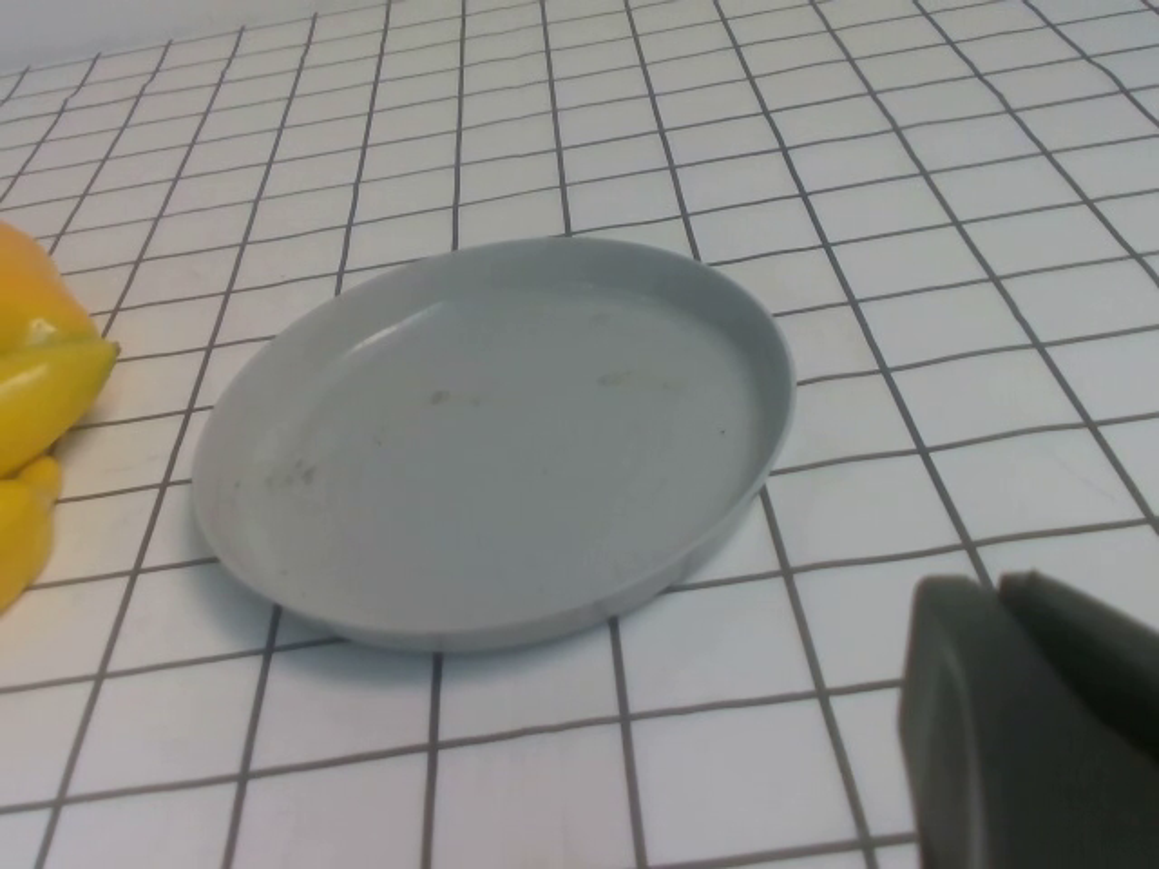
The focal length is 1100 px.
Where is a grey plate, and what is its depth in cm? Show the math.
Location: (489, 435)
Opposite edges: (194, 511), (794, 383)
Span in the image = √((794 − 194)² + (511 − 383)²) = 614 px
Physical span ≈ 18.7 cm
Depth = focal length × physical span / span in the image = 1100 × 18.7 / 614 = 33.5 cm
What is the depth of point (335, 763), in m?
0.28
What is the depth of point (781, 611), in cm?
29.1
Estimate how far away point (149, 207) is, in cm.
53.8
